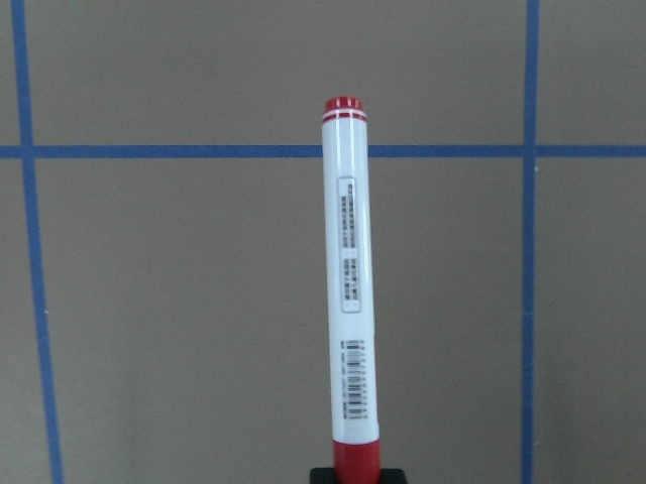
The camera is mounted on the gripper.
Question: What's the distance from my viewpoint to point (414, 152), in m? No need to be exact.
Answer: 0.38 meters.

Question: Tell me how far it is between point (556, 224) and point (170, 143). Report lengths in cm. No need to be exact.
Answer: 32 centimeters.

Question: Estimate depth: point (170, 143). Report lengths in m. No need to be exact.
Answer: 0.37 meters.

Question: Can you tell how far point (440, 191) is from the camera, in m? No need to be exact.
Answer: 0.38 meters.

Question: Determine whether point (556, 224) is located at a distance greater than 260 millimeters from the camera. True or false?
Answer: True.

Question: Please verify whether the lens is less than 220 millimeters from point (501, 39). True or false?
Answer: False.

